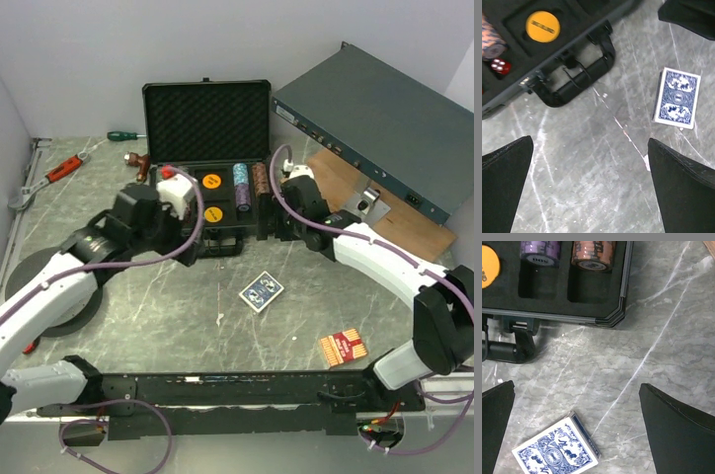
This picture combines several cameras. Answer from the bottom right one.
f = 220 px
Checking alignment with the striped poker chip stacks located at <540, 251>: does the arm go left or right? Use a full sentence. Horizontally, the striped poker chip stacks located at <540, 251> is offset from the gripper to the left.
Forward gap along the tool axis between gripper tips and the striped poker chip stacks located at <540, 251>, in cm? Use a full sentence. Along where the gripper points, the separation between its tips and the striped poker chip stacks located at <540, 251> is 12.1 cm.
